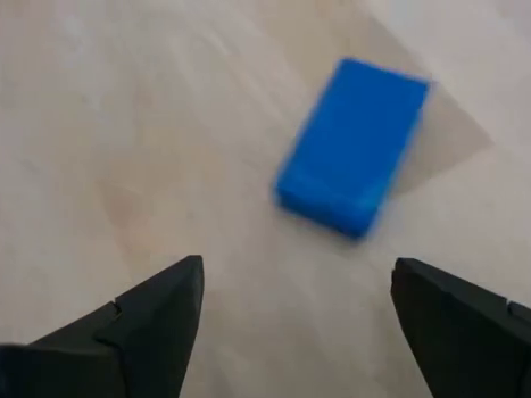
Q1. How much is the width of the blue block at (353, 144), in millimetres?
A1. Around 35mm

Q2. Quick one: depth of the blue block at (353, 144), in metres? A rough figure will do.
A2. Around 0.13m

